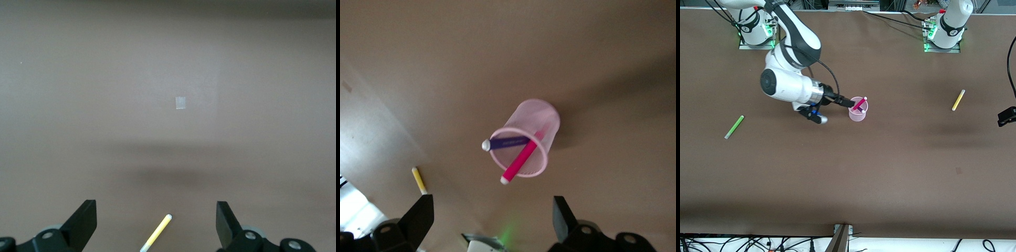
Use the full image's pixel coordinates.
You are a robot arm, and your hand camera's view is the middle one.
Prompt: what depth is point (658, 90) at
[inches] No need to be exact.
Response: Roughly 10 in from the viewpoint.

Prompt: what depth is the purple pen near (507, 142) at
[inches] No need to be exact.
Response: Roughly 11 in from the viewpoint.

Prompt: what depth is the magenta pen near (521, 160) at
[inches] No need to be exact.
Response: Roughly 11 in from the viewpoint.

